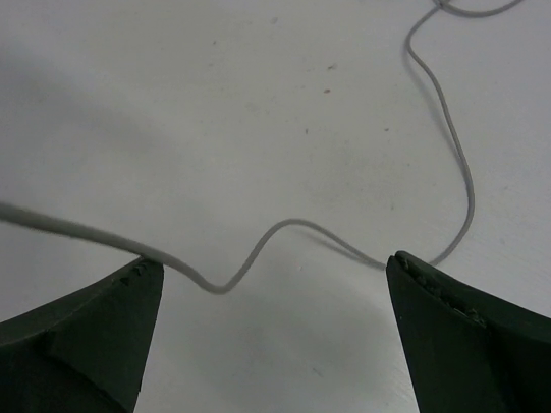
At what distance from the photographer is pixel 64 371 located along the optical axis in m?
0.082

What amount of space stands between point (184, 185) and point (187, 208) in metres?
0.023

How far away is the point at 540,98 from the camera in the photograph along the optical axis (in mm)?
347

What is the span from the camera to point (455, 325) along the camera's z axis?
0.093m

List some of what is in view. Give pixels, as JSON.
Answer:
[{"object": "thin pale cable", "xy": [255, 253]}]

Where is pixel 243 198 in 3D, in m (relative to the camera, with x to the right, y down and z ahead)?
(-0.029, -0.007, 0.369)

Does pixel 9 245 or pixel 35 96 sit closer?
pixel 9 245

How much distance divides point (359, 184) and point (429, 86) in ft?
0.387

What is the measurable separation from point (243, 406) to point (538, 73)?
384 mm

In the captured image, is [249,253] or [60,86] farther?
[60,86]

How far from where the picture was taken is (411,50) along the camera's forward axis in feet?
1.265

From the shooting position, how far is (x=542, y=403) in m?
0.063

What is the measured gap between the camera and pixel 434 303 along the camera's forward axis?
10.6 centimetres

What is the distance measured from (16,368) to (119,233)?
33.2 centimetres

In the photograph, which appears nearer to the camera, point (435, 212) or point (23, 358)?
point (23, 358)

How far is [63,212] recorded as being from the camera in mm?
401

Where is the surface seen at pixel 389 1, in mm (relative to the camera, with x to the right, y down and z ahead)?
(119, -214, 409)

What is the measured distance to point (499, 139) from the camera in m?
0.342
